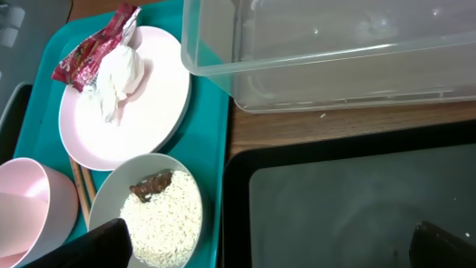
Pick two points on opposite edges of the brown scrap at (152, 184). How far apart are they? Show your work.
True size ≈ 4.1 cm
Opposite edges: (136, 195), (172, 172)
Size in pixels = √((172 − 136)² + (195 − 172)²) = 43 px
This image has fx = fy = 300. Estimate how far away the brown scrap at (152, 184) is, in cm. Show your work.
Distance from the camera = focal length × true size / size in pixels = 300 × 4.1 / 43 = 28.6 cm
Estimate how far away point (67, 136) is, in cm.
35.7
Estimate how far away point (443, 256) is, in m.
0.077
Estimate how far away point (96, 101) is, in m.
0.377
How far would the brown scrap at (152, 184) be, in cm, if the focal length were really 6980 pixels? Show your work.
Distance from the camera = focal length × true size / size in pixels = 6980 × 4.1 / 43 = 665.5 cm
